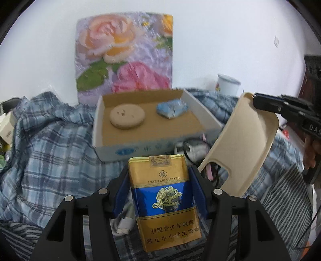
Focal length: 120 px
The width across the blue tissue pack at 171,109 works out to 46 mm.
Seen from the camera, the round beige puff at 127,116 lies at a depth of 264 mm.
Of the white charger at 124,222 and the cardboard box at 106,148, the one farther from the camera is the cardboard box.
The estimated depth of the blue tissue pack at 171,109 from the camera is 293 mm.
